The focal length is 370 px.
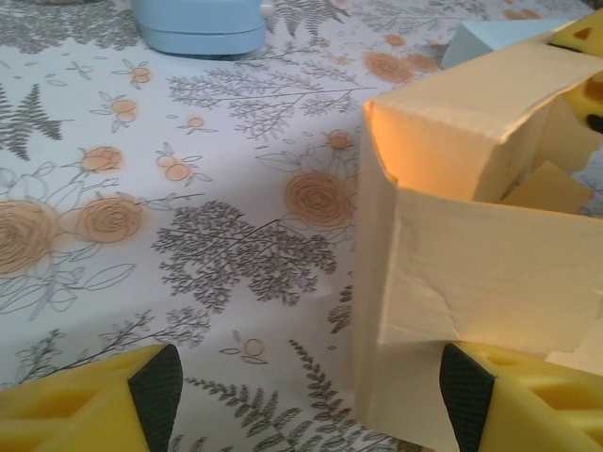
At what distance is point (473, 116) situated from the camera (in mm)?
92

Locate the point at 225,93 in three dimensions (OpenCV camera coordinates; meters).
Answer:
(-0.053, -0.089, 0.244)

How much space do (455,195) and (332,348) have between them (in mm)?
90

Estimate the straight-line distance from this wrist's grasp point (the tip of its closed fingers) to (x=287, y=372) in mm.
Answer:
61

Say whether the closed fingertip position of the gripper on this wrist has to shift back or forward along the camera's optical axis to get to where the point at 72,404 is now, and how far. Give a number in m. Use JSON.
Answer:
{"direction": "back", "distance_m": 0.022}

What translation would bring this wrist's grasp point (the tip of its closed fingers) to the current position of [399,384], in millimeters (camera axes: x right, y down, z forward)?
(27, 14, 19)

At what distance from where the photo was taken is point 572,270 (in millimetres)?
73

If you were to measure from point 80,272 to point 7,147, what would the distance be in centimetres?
8.5

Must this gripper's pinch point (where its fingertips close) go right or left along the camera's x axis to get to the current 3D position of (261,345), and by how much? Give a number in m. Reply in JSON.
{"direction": "left", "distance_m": 0.020}

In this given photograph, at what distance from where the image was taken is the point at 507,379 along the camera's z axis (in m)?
0.068

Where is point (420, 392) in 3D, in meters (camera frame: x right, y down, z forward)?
(0.035, 0.051, 0.111)

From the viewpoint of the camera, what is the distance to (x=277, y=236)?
186 mm

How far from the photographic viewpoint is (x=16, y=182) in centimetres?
17.1

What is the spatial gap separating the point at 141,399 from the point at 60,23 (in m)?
0.283

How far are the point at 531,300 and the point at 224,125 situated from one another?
193mm

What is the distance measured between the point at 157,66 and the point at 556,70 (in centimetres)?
22.8

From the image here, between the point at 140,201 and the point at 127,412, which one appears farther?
the point at 140,201

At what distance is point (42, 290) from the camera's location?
14.6cm

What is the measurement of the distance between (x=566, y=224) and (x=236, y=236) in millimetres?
140

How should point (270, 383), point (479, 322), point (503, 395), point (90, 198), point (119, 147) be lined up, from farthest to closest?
point (119, 147), point (90, 198), point (270, 383), point (479, 322), point (503, 395)

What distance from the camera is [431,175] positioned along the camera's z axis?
0.101 metres

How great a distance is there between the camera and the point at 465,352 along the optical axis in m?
0.082

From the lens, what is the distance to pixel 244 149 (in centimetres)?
21.8

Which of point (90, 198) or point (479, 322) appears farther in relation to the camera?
point (90, 198)

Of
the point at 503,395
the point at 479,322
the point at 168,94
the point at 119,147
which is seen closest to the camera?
the point at 503,395

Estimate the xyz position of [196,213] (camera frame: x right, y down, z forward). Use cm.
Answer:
(-5.4, -0.7, 18.4)

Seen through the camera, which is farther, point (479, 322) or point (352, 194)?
point (352, 194)
